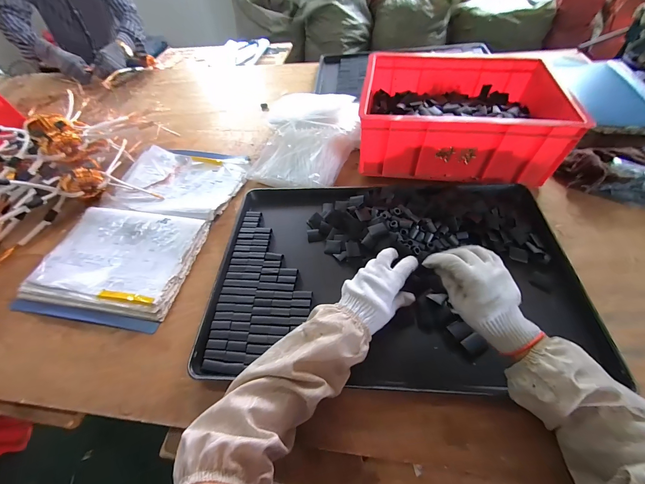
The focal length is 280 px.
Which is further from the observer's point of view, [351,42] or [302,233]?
[351,42]

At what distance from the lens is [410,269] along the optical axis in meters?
0.430

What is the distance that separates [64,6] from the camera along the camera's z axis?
1162 millimetres

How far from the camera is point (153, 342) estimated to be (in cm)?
45.4

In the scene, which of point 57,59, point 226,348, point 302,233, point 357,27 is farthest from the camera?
point 357,27

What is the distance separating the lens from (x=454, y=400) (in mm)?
368

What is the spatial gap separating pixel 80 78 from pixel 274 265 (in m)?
1.228

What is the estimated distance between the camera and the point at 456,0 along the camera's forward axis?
2006 mm

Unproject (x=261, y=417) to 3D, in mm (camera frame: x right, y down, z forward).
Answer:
(-65, 188, 296)

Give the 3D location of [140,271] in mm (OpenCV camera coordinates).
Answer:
(-349, 56, 534)

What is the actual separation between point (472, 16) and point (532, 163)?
2.198 m

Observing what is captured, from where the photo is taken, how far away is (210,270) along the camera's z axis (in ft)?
1.782

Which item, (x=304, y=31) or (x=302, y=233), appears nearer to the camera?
(x=302, y=233)

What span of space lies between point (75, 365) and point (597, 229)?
937 millimetres

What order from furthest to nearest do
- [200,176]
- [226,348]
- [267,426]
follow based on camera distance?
1. [200,176]
2. [226,348]
3. [267,426]

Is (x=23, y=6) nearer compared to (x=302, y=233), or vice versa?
(x=302, y=233)

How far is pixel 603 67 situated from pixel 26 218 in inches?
63.70

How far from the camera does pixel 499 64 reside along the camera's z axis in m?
0.678

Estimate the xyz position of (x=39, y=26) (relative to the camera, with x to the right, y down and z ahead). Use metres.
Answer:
(-1.172, -0.892, 1.150)

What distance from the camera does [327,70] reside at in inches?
41.07

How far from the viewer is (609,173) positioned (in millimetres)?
552

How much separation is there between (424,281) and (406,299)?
48mm

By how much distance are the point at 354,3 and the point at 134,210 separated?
229.1 cm
